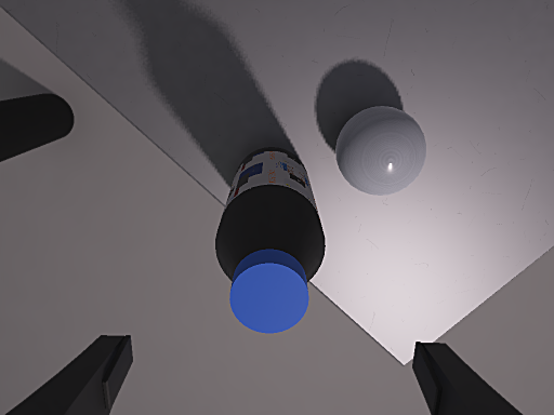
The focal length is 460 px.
Guess how far the ball at (381, 150) is from the lens.
Around 270 millimetres.

distance camera the bottle at (269, 240)
Around 192 millimetres.

Camera-to-point (29, 54) range?
Around 874 millimetres.

distance from camera to point (123, 15)?
Around 298 millimetres.

Could you estimate how far point (74, 200) is from the camera?
Around 965 millimetres.

How far are point (16, 395) and the bottle at (269, 240) from each other?
Around 1198 millimetres.

Distance, point (157, 279) to the ball at (381, 150)?
Around 842 millimetres.

